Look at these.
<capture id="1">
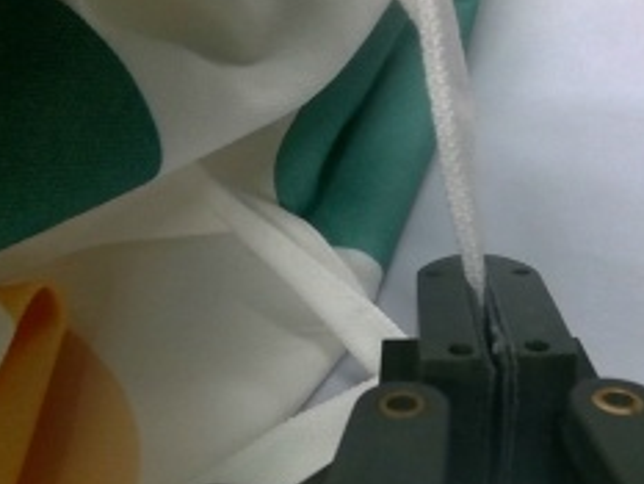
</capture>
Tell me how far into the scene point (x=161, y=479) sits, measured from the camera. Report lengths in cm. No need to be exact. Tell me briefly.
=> 13 cm.
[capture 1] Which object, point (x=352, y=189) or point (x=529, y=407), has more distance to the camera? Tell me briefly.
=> Probably point (x=352, y=189).
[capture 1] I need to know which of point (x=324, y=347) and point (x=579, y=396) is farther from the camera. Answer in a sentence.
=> Point (x=324, y=347) is further.
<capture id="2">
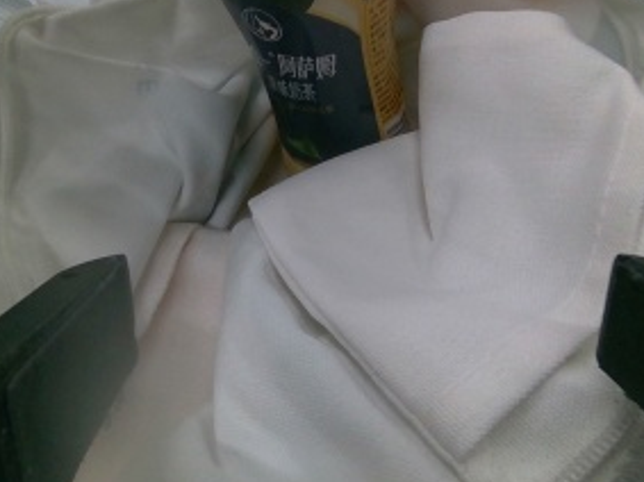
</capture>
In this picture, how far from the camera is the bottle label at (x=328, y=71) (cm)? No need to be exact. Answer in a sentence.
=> Its depth is about 16 cm.
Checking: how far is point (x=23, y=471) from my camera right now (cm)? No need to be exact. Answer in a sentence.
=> Point (x=23, y=471) sits about 6 cm away.
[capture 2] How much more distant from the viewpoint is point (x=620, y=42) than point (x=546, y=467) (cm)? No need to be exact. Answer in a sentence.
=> Depth difference is 7 cm.
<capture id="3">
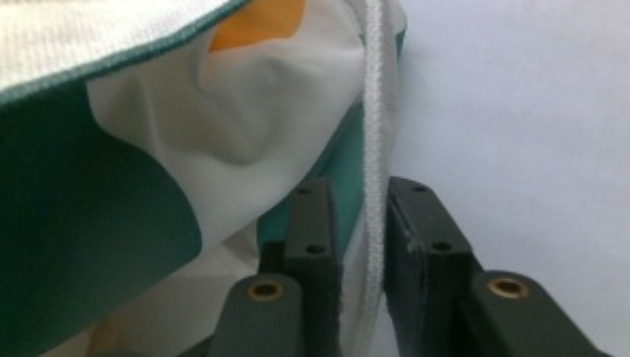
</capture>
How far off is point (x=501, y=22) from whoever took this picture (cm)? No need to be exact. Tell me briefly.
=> Looks like 25 cm.
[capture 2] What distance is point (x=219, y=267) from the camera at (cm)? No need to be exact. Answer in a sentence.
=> I'd estimate 18 cm.
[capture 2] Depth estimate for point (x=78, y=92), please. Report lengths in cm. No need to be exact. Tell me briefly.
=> About 20 cm from the camera.
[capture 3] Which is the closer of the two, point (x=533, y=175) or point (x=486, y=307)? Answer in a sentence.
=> Point (x=486, y=307) is closest.
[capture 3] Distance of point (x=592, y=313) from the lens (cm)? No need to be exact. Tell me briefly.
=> Approximately 17 cm.
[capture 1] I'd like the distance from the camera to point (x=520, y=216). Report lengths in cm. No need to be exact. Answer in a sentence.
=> I'd estimate 16 cm.
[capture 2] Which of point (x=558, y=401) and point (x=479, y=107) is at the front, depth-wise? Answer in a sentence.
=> It looks like point (x=558, y=401) is nearer.
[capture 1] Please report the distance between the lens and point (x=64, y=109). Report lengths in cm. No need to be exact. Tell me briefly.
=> Roughly 12 cm from the viewpoint.
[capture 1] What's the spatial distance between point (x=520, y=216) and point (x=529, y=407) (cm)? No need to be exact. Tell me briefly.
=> About 9 cm, straight-line.
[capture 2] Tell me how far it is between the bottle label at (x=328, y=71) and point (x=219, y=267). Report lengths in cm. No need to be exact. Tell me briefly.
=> 8 cm
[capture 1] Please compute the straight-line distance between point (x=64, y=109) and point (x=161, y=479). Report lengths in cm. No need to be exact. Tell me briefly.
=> About 8 cm apart.
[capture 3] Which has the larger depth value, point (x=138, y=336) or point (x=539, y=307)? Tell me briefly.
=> Point (x=138, y=336), I'd say.
